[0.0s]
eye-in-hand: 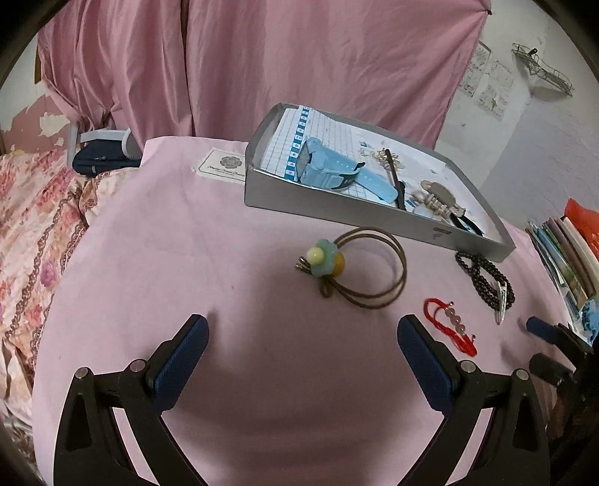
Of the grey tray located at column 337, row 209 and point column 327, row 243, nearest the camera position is point column 327, row 243.
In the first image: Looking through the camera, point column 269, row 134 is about 10.1 inches away.
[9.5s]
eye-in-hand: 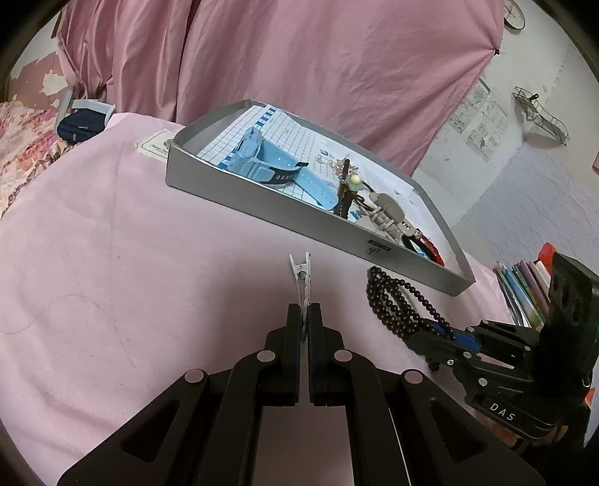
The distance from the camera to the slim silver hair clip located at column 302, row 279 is 5.8 inches.
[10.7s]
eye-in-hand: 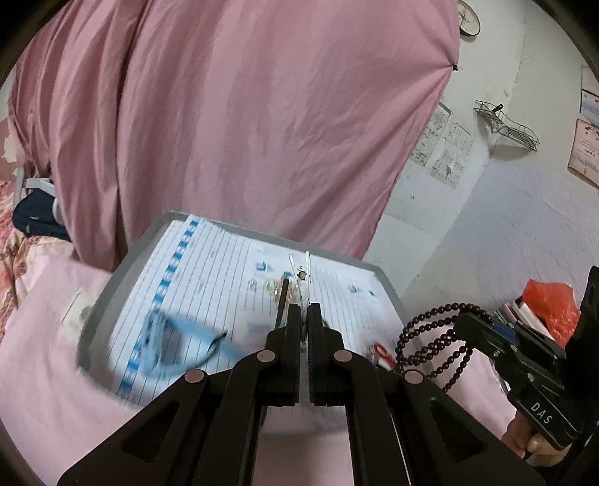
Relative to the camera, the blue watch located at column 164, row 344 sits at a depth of 5.8 inches.
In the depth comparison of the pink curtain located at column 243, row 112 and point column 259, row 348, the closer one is point column 259, row 348.
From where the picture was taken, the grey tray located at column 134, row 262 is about 7.8 inches away.
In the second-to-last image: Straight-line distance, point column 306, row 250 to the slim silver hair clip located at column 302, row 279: 1.4 inches.
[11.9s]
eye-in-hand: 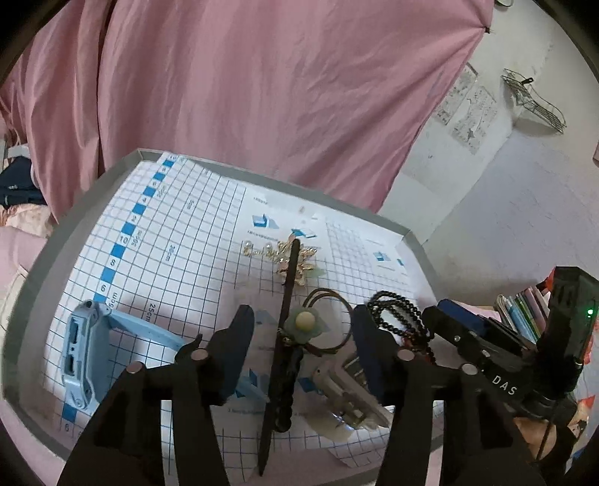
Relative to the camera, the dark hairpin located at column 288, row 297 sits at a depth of 6.3 inches.
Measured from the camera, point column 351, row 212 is 10.4 inches away.
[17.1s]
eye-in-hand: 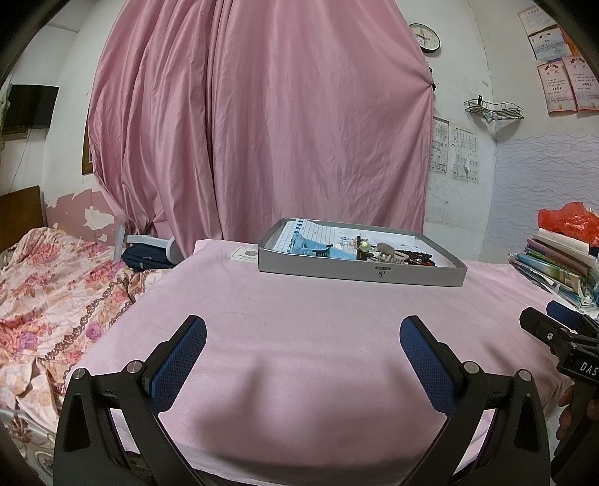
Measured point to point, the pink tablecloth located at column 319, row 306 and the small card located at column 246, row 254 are 7.4 inches apart.
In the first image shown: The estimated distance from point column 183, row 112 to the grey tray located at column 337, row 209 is 25.2 inches.
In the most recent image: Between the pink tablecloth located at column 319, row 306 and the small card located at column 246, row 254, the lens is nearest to the pink tablecloth.
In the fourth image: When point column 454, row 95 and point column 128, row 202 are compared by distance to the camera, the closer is point column 128, row 202.
